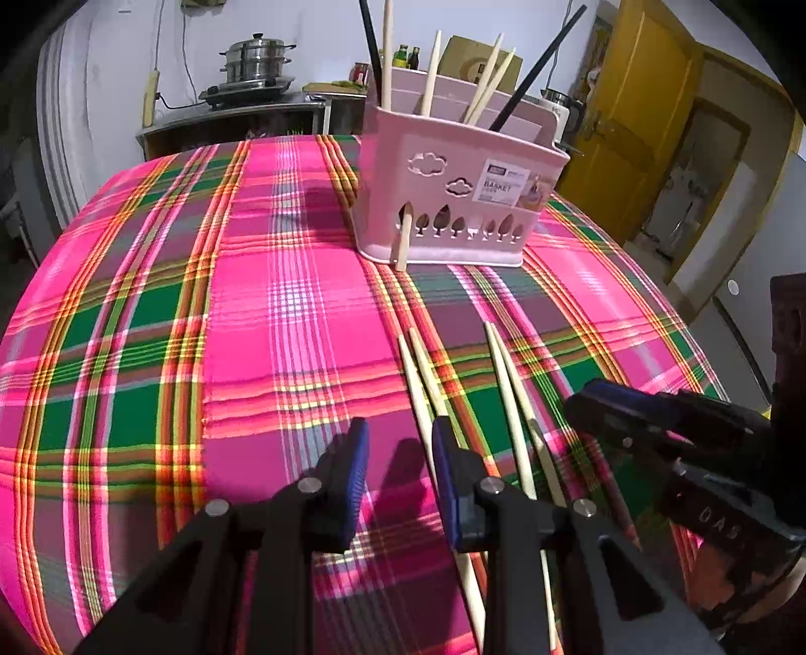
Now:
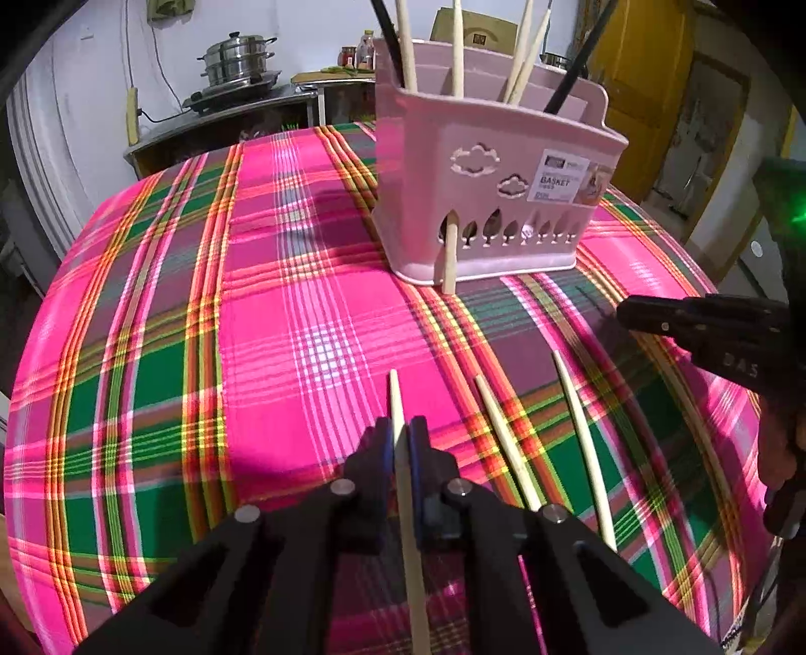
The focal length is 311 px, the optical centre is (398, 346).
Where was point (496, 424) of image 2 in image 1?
[422, 366]
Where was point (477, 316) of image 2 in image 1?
[420, 288]
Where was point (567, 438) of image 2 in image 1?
[488, 387]
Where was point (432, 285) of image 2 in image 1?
[388, 263]
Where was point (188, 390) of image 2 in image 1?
[179, 316]
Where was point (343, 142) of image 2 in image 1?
[338, 150]
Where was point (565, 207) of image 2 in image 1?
[508, 210]
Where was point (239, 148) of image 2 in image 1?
[247, 144]
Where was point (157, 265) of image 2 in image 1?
[165, 228]
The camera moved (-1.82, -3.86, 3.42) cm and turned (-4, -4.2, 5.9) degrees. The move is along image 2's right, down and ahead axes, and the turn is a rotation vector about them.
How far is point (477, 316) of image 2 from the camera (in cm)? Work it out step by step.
Same point in image 1: (420, 288)
Lens distortion: small
With the camera's turn undone = (420, 288) rotated by (4, 4.2, -5.9) degrees = (436, 262)
Disparity in y = 262 - 316 = -54 px
Pixels from centre = 262 - 346 = -84 px
Depth = (focal length * move down - pixels from centre * move ahead) / disparity = (311 * (-3.86) - (-84) * 3.42) / (-54) = (-1200.46 - (-287.28)) / (-54) = -913.18 / (-54) = 16.9 cm
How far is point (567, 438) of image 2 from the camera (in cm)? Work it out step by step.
Same point in image 1: (488, 387)
Lens distortion: too large to triangulate
Depth by eye ~ 12.9 cm
